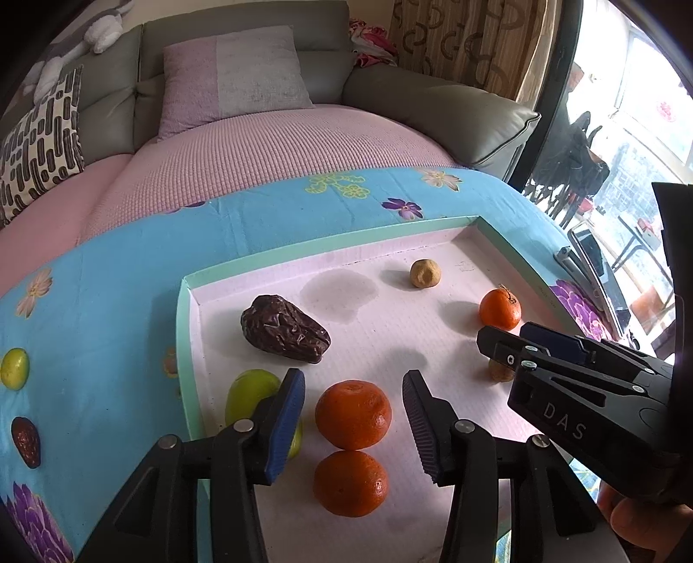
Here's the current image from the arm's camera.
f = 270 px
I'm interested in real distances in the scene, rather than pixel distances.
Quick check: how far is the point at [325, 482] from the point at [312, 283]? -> 145mm
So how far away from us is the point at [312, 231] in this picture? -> 247mm
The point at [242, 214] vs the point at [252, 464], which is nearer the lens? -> the point at [252, 464]
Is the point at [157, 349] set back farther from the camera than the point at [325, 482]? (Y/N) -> Y
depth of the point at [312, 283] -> 207mm
